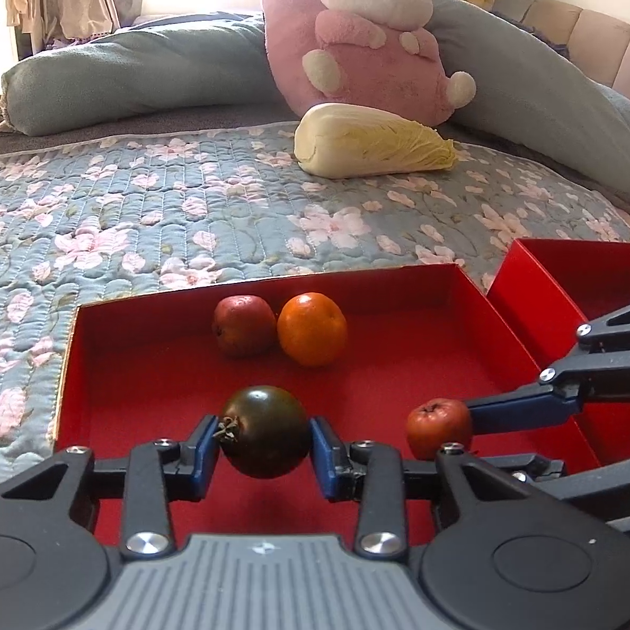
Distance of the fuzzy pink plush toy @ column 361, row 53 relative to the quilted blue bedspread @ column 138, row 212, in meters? 0.382 m
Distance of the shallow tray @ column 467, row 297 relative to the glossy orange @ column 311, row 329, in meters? 0.113 m
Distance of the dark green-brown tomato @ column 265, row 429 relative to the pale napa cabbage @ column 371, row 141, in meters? 0.341 m
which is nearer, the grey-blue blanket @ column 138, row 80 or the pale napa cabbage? The pale napa cabbage
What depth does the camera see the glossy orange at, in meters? 0.196 m
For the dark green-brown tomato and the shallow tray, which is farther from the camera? The shallow tray
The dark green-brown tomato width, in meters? 0.034 m
